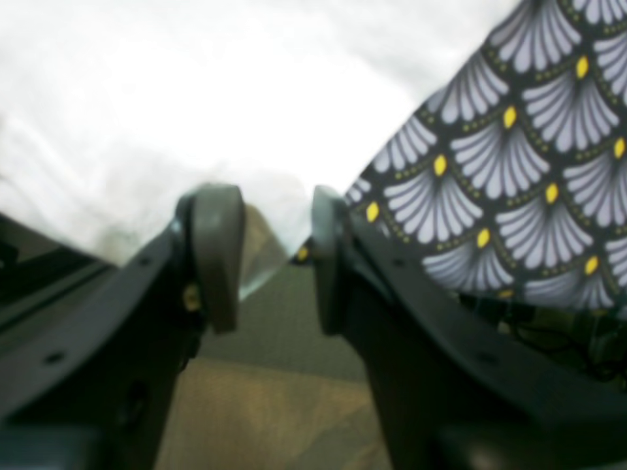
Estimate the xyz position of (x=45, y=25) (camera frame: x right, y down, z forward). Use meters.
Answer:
(-0.078, -0.061, 0.096)

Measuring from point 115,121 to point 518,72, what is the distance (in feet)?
0.418

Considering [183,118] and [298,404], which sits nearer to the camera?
[183,118]

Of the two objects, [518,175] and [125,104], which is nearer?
[125,104]

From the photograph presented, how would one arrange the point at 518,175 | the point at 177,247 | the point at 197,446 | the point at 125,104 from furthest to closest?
the point at 197,446 → the point at 518,175 → the point at 125,104 → the point at 177,247

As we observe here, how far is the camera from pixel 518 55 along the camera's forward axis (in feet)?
0.392

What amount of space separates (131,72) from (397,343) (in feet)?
0.341

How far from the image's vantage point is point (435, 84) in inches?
4.56

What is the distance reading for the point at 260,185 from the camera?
0.372 feet

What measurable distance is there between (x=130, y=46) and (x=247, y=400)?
3.094 ft

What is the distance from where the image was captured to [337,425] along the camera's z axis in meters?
0.940

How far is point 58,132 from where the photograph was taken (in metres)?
0.102

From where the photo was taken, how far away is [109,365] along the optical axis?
0.058m

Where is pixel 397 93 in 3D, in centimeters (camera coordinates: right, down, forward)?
(2.5, -4.4, 11.5)

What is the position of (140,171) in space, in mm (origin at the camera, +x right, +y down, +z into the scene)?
(-55, -20, 107)

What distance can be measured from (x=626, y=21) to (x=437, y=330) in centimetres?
12.6

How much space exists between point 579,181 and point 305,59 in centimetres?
10.0

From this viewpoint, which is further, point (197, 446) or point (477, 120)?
point (197, 446)

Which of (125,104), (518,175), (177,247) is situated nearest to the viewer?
(177,247)

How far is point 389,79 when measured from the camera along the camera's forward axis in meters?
0.113

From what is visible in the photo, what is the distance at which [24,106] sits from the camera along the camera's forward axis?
9.9 centimetres

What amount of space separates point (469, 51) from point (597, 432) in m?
0.106

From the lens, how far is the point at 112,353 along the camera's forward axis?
0.058 metres
